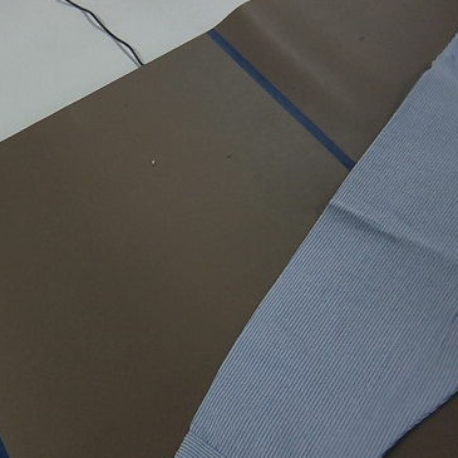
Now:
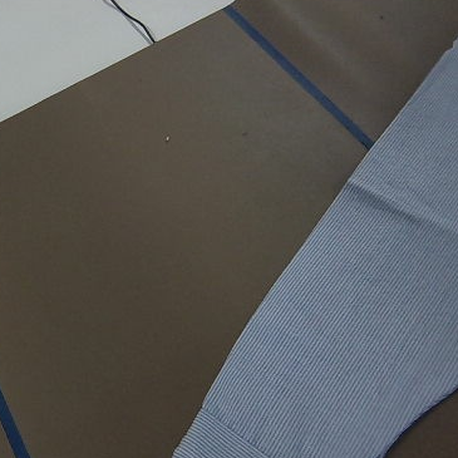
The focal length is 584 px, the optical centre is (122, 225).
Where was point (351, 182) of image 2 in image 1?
[334, 203]
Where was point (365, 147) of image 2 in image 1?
[347, 168]
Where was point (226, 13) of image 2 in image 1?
[210, 36]
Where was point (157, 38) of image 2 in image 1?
[144, 60]
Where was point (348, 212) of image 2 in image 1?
[330, 233]
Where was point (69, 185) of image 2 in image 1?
[57, 209]
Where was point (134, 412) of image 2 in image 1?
[123, 435]
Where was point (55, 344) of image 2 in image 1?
[44, 368]
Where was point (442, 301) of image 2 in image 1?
[423, 320]
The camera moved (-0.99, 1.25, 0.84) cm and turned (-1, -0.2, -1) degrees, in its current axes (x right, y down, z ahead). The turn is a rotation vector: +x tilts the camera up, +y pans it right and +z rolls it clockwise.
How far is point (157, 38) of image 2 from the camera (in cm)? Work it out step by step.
Same point in image 1: (144, 60)
Lens distortion: small
Corrected for the turn = (144, 60) rotated by (1, 0.2, 1) degrees = (149, 49)
Disparity in y = 49 - 38 = 11 px
Pixels from centre = 49 - 225 = -176 px
Depth = (focal length · move down - pixels from centre · move ahead) / disparity = (584 · 1.25 - (-176) · 0.84) / 11 = (730 - (-147.84)) / 11 = 877.84 / 11 = 79.8 cm
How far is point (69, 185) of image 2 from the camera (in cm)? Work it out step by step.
Same point in image 1: (57, 209)
Lens distortion: small
Corrected for the turn = (57, 209) rotated by (1, 0.2, 1) degrees = (59, 198)
Disparity in y = 198 - 185 = 13 px
Pixels from centre = 198 - 225 = -27 px
Depth = (focal length · move down - pixels from centre · move ahead) / disparity = (584 · 1.25 - (-27) · 0.84) / 13 = (730 - (-22.68)) / 13 = 752.68 / 13 = 57.9 cm
